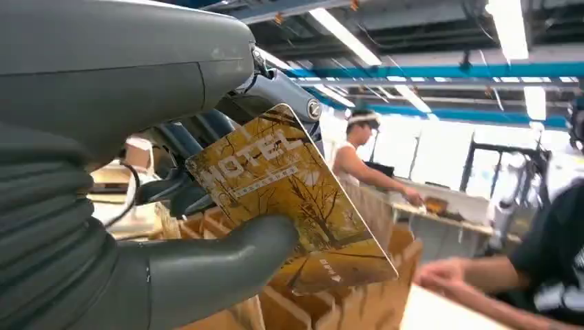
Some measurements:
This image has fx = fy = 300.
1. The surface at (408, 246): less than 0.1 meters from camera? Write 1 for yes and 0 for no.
0
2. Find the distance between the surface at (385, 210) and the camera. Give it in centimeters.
about 22.4 centimeters
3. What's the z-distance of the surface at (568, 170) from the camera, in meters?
about 1.382 meters
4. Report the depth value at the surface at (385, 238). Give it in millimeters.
about 225 millimeters
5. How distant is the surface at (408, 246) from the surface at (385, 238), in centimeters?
about 3.6 centimeters
